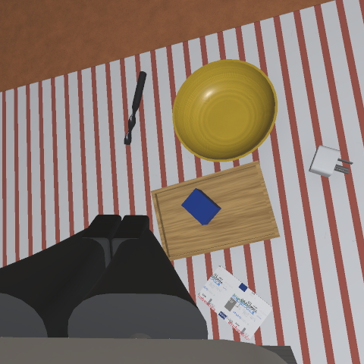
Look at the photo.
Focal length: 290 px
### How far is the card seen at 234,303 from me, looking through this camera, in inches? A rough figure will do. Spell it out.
fifteen inches

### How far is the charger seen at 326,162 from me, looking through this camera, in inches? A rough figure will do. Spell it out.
fourteen inches

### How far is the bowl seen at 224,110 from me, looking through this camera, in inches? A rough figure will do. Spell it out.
seventeen inches

